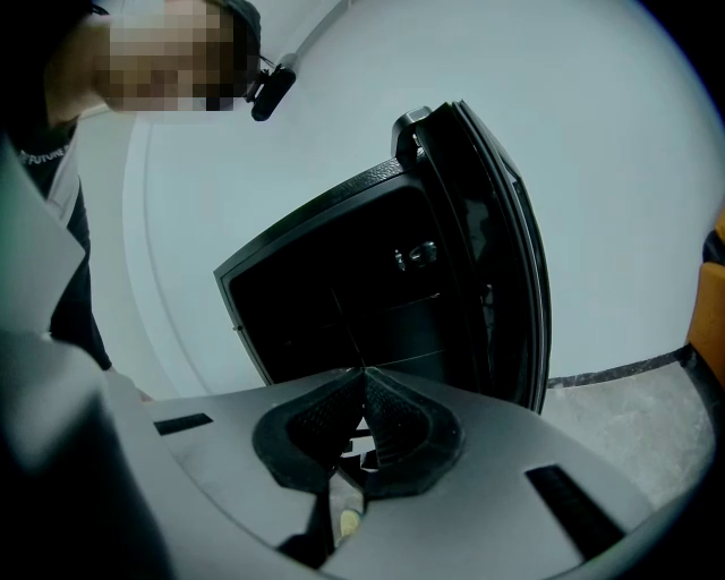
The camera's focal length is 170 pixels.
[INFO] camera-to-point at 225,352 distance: 487 millimeters.
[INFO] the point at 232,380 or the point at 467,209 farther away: The point at 232,380.
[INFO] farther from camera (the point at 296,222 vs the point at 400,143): The point at 296,222.
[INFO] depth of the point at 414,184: 147 millimeters.
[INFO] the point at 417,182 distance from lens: 146 millimeters.
